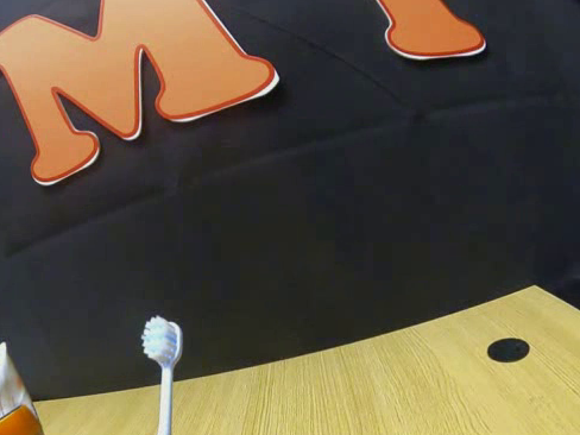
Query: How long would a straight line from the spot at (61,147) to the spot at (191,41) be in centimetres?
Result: Approximately 24.0 cm
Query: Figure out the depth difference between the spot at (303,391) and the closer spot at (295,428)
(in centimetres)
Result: Approximately 7.2 cm
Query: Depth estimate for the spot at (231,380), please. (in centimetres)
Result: Approximately 49.5 cm
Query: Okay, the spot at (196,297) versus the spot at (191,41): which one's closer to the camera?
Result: The spot at (191,41)
